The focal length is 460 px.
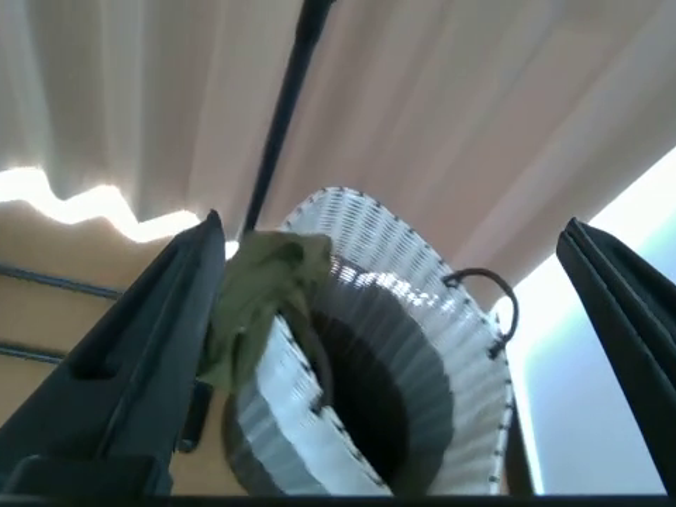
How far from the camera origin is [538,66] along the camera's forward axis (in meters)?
0.831

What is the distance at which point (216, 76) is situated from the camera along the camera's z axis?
0.857 m

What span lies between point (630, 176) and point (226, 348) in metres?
0.824

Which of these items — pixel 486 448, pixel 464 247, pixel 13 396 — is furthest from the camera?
pixel 464 247

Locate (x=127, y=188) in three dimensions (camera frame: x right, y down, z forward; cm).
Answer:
(-46.1, -14.4, 103.4)

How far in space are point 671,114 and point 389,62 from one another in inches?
20.39

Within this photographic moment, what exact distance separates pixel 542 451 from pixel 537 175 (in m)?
0.596

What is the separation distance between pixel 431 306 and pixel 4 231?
32.39 inches

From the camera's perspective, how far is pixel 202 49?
0.809 meters

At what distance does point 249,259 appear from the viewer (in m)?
0.521

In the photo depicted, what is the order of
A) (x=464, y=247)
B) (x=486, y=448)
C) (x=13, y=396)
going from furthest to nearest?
(x=464, y=247), (x=13, y=396), (x=486, y=448)

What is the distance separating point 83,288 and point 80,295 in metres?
0.015

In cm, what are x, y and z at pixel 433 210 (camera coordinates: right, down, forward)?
(23.1, -10.3, 109.4)

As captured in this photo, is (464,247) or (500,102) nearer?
(500,102)

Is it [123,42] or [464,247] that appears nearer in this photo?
[123,42]

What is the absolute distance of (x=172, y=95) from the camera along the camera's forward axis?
878mm

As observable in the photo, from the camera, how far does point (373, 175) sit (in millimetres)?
1021

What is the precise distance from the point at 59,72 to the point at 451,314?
2.582ft

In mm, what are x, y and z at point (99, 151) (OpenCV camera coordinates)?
(-499, -215, 989)

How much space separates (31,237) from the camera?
0.923 metres

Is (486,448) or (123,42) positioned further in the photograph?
(123,42)

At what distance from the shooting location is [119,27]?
2.546ft

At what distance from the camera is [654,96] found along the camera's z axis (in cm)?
79.7
